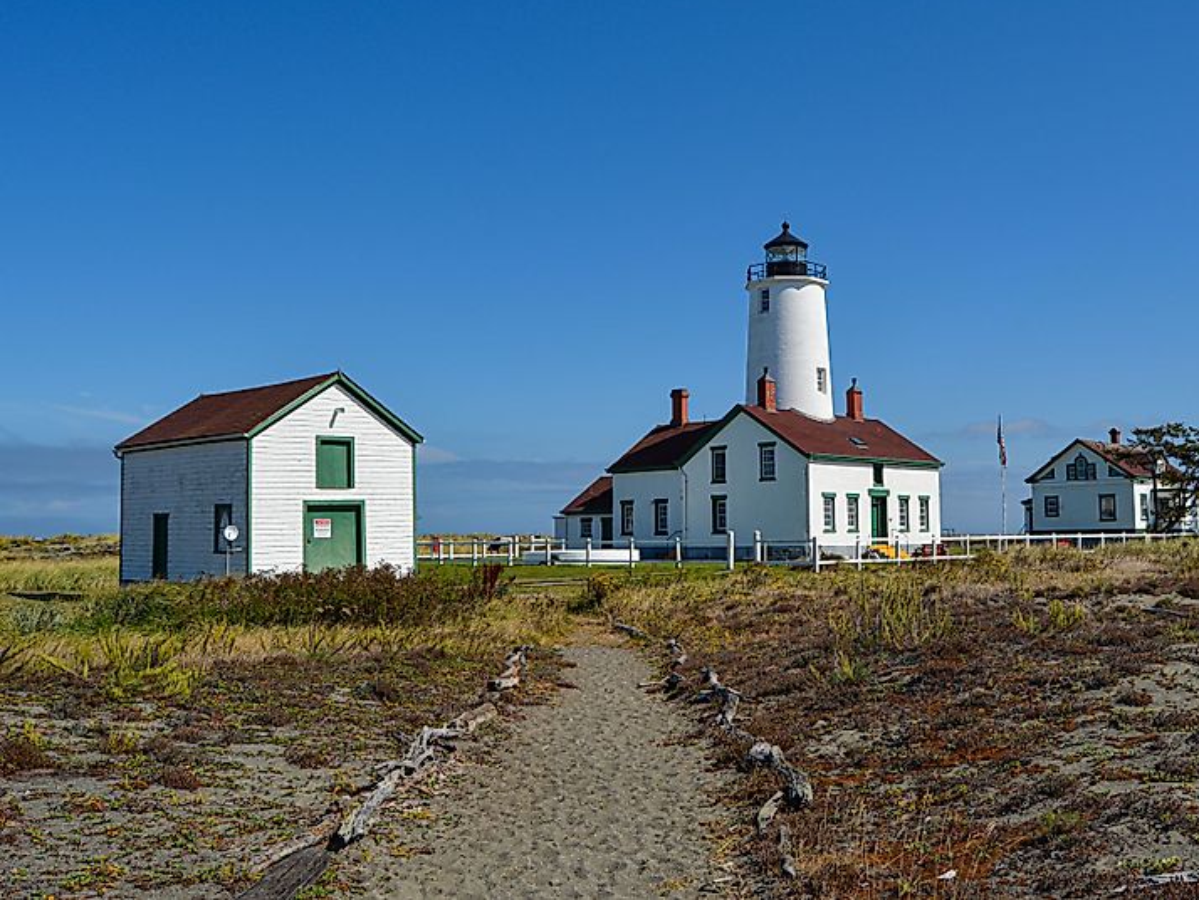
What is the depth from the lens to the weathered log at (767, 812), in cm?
1026.6
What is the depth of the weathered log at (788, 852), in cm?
900.8
